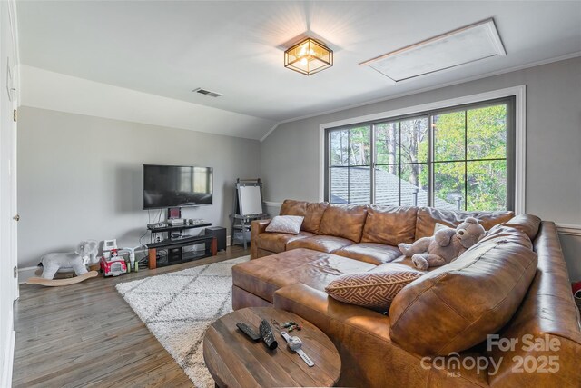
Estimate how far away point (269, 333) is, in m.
1.167
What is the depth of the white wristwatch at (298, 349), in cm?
110.7
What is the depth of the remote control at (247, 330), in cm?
123.3
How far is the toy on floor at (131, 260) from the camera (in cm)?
387.3
